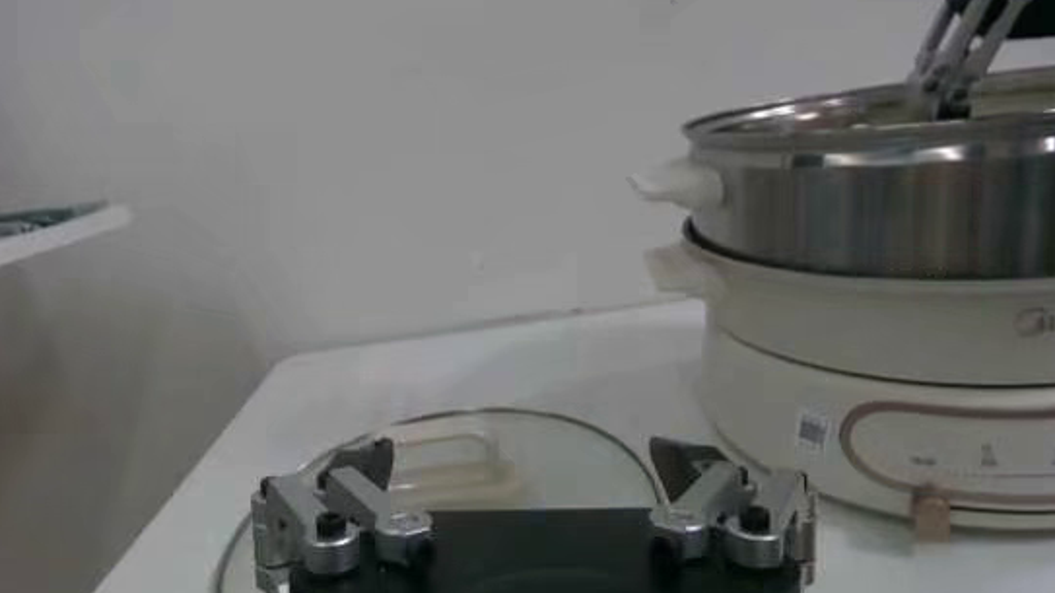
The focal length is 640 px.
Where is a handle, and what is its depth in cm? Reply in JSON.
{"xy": [680, 183], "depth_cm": 38.8}
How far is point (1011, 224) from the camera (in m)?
0.274
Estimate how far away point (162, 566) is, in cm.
42.0
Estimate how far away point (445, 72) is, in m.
0.677
